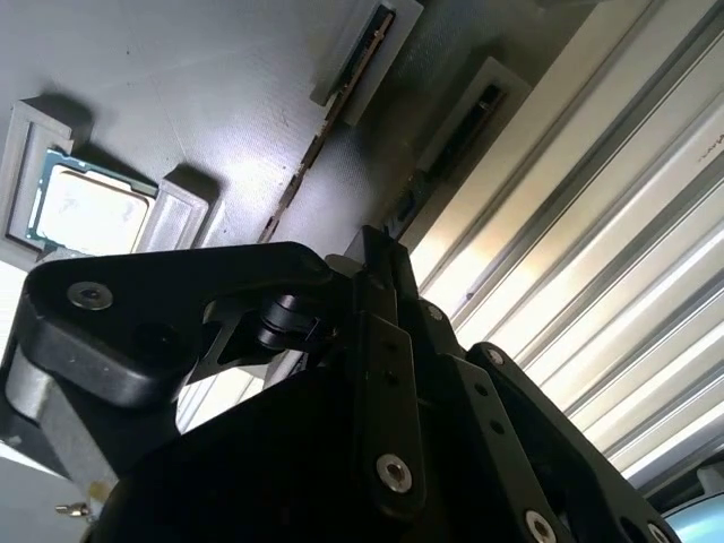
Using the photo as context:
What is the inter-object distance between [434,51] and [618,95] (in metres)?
0.07

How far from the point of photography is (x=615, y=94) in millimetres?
148

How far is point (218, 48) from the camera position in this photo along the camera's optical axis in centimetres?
13.6

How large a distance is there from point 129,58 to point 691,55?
0.18 meters

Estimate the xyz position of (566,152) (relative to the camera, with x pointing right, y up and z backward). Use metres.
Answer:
(0.073, 0.042, -0.158)

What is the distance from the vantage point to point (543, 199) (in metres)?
0.17

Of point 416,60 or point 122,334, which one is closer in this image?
point 122,334

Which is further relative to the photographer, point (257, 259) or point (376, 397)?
point (257, 259)

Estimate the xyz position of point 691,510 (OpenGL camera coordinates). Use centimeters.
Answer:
(16.0, -11.6, -21.4)

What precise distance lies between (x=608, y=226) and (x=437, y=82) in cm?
8.9

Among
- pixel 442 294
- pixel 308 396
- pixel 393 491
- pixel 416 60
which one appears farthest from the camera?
pixel 442 294

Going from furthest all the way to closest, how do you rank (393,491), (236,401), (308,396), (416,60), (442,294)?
1. (236,401)
2. (442,294)
3. (416,60)
4. (308,396)
5. (393,491)

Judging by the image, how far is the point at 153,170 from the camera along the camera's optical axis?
0.15 meters

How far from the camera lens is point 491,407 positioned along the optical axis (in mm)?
84

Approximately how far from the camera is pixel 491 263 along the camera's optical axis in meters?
0.18

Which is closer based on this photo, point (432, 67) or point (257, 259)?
point (257, 259)

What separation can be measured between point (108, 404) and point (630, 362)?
0.21 metres

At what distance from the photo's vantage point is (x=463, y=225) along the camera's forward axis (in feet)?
0.56

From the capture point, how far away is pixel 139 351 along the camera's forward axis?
0.07 meters

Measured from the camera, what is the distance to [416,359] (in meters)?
0.10

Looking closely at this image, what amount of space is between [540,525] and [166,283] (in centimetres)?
7.2

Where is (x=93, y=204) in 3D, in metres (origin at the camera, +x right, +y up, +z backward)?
(-0.092, 0.023, -0.153)

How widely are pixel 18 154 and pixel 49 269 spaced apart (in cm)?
10.1
